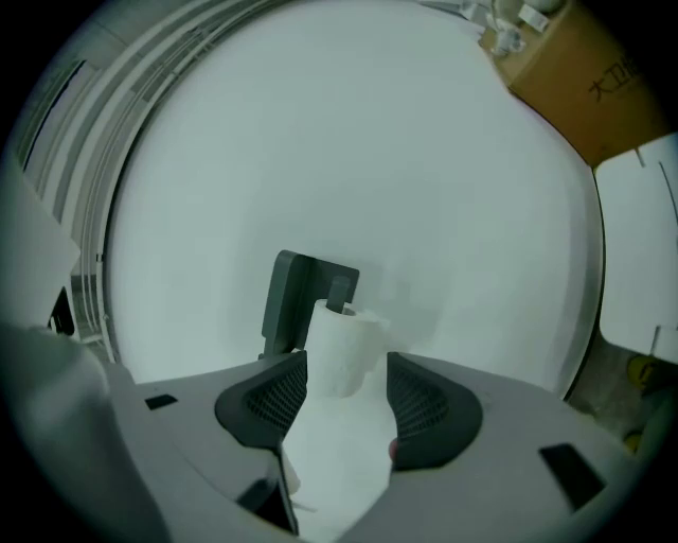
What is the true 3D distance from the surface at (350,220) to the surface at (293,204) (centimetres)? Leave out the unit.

11.0

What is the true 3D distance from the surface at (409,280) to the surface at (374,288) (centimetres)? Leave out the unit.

6.1

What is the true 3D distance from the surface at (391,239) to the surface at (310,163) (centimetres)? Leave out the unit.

21.1

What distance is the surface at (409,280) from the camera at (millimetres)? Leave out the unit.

257

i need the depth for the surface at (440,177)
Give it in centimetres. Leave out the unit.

24.7

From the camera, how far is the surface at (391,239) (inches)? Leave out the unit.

10.2

